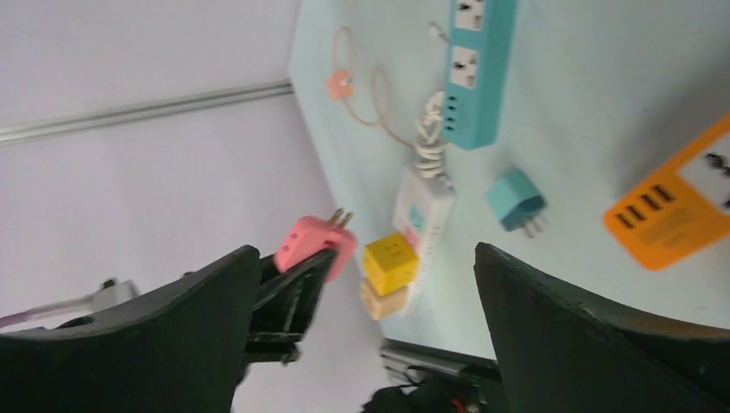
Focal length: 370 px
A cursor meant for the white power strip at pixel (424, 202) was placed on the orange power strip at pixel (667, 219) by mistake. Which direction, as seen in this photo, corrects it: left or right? left
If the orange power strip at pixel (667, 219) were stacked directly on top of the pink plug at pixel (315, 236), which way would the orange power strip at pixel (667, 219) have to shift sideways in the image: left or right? left
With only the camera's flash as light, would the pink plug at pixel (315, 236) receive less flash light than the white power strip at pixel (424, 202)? no
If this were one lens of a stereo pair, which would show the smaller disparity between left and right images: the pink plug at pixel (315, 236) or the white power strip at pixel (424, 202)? the white power strip
